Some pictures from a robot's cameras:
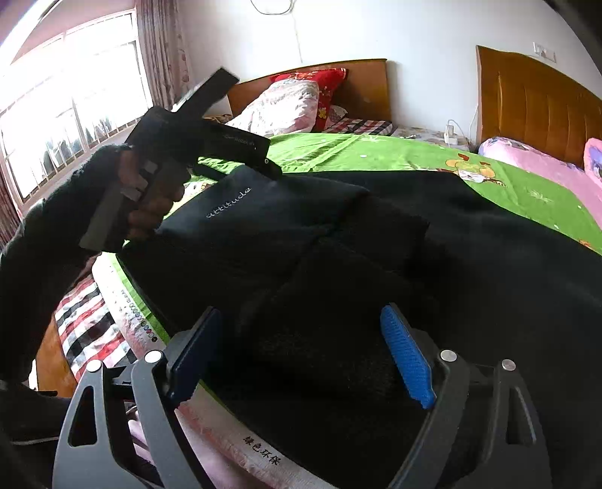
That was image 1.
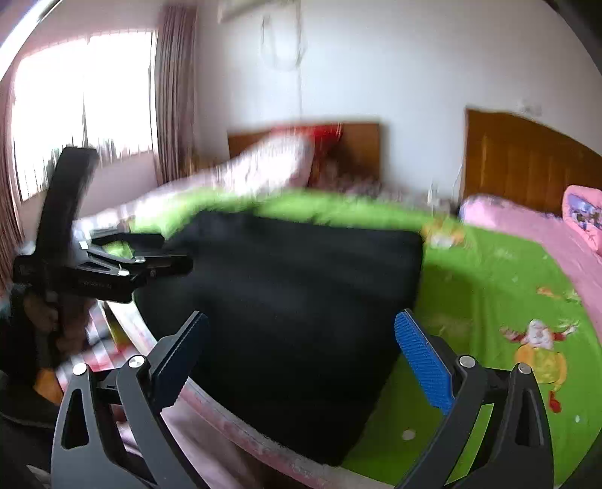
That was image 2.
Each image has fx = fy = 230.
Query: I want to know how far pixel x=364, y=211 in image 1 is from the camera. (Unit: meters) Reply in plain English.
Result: 0.168 m or so.
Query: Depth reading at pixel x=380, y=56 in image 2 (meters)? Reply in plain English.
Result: Roughly 1.159 m.
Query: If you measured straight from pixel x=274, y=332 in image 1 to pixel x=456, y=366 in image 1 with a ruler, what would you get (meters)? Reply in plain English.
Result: roughly 0.086 m
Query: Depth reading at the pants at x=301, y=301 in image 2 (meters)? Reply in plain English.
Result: The depth is 0.166 m.
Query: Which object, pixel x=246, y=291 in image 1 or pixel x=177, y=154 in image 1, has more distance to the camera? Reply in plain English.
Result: Pixel x=177, y=154 in image 1 is further away.
